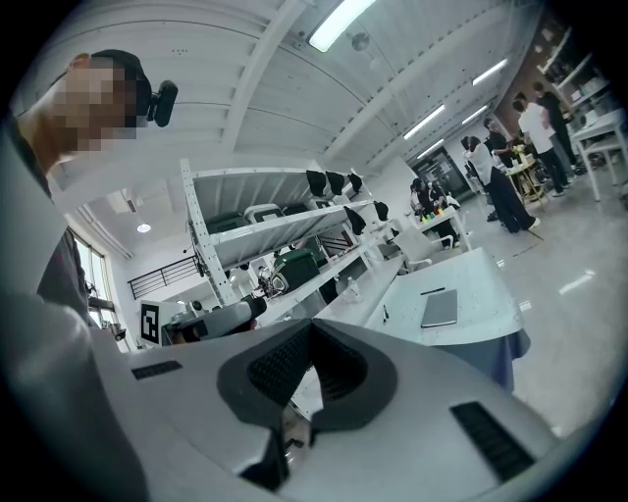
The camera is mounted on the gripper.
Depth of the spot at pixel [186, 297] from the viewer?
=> ~479 cm
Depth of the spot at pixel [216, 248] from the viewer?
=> ~67 cm
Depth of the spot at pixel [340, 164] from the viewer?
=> ~329 cm
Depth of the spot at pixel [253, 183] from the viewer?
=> ~105 cm
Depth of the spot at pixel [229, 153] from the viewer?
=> ~150 cm
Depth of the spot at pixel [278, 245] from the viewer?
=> ~146 cm
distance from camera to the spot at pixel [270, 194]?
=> ~133 cm
